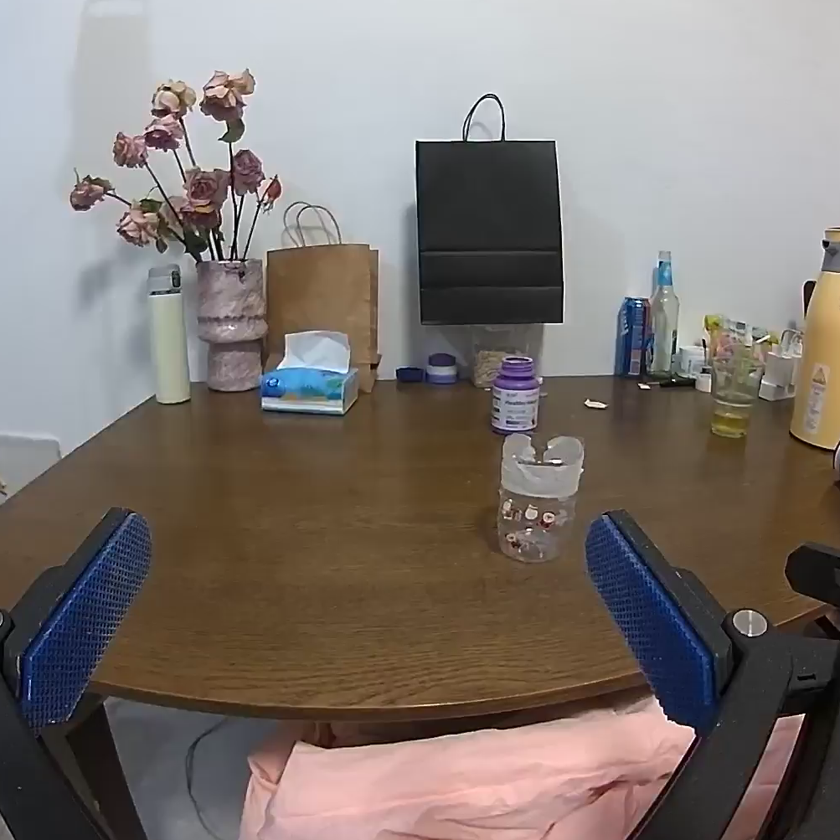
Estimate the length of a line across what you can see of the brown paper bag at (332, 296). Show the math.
True size ≈ 20.5 cm
Endpoints: (267, 297), (377, 296)
Size in the image = √((377 - 267)² + (297 - 296)²) = 110 px
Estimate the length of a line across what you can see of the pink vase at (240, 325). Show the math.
True size ≈ 12.1 cm
Endpoints: (198, 326), (266, 325)
Size in the image = √((266 - 198)² + (326 - 325)²) = 68 px
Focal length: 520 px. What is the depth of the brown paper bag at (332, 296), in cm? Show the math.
Distance = focal length × true size / size in the image = 520 × 20.5 / 110 = 96.9 cm
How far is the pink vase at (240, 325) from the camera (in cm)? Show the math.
Distance = focal length × true size / size in the image = 520 × 12.1 / 68 = 92.5 cm
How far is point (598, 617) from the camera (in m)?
0.29
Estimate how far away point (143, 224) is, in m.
0.75
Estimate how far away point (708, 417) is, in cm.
69.0
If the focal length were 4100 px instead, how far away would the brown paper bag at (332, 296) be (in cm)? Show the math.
Distance = focal length × true size / size in the image = 4100 × 20.5 / 110 = 764.1 cm
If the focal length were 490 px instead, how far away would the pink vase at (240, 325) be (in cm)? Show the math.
Distance = focal length × true size / size in the image = 490 × 12.1 / 68 = 87.2 cm
